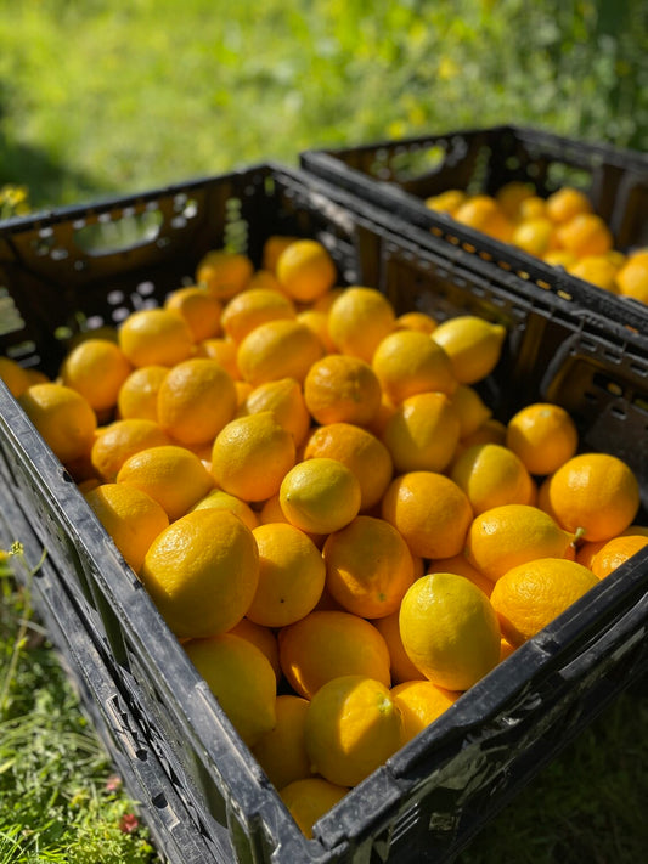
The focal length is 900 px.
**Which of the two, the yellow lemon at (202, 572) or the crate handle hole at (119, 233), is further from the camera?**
The crate handle hole

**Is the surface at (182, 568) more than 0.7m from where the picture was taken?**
No

